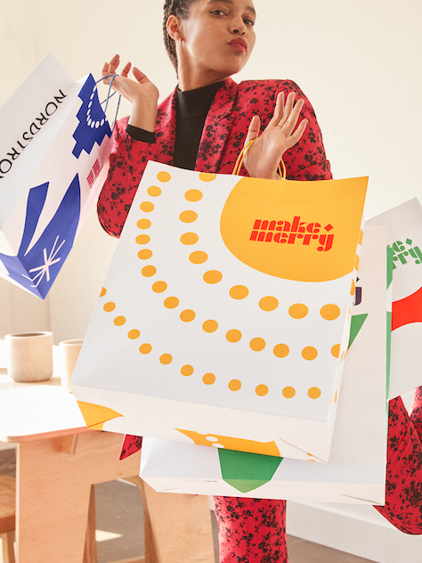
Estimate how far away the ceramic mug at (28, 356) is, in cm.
216.8
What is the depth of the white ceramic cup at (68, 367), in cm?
194.2
